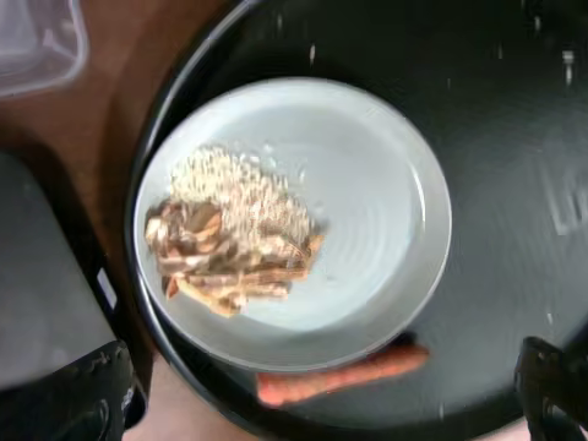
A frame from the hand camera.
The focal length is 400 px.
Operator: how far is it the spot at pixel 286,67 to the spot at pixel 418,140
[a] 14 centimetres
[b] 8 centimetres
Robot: [b] 8 centimetres
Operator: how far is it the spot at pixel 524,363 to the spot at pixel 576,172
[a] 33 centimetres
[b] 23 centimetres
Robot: [b] 23 centimetres
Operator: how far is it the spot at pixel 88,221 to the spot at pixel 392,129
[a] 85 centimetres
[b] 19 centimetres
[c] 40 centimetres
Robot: [b] 19 centimetres
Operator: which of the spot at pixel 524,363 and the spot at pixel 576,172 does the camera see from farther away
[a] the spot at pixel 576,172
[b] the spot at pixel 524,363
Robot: [a] the spot at pixel 576,172
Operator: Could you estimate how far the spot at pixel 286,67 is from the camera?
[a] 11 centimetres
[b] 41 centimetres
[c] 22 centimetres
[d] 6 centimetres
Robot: [c] 22 centimetres
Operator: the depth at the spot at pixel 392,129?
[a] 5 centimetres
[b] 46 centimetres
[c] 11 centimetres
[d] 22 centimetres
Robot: [d] 22 centimetres
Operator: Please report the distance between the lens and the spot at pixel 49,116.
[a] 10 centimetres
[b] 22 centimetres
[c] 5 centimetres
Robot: [b] 22 centimetres
